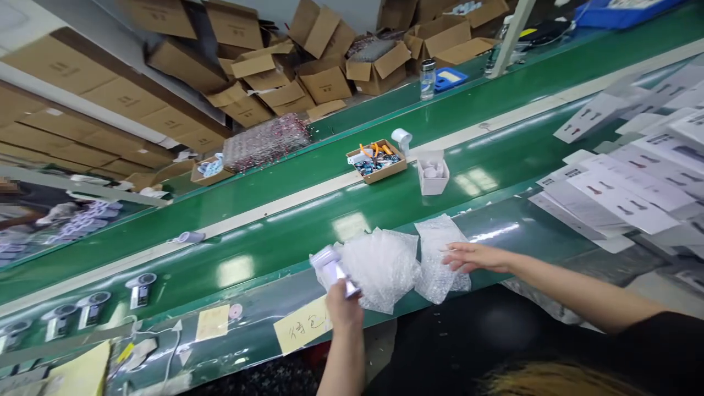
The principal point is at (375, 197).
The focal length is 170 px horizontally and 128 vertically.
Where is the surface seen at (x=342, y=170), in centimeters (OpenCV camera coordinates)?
(-18.0, -20.1, 95.1)

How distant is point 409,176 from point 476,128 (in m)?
0.401

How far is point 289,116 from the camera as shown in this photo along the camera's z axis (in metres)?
0.952

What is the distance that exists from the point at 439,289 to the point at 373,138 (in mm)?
986

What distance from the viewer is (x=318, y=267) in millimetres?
418

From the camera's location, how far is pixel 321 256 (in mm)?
417

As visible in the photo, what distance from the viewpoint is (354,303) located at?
1.158 ft

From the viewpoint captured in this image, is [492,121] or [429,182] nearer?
[429,182]

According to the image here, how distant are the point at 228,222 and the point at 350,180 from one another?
0.639 m

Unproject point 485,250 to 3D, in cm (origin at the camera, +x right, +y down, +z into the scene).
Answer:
(22.9, 14.5, 35.8)

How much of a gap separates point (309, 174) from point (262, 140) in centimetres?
34.3

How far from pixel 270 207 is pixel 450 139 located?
2.909 feet

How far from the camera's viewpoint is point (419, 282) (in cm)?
48.9

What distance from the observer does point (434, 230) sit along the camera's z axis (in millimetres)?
555

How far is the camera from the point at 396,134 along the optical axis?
2.058 feet

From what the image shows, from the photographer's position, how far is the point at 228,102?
2.154 m

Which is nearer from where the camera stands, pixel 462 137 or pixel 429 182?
pixel 429 182

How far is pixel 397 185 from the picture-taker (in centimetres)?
74.7

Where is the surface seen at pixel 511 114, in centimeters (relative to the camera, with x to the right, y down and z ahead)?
(58.0, -46.9, 73.4)

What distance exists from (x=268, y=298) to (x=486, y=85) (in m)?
1.697
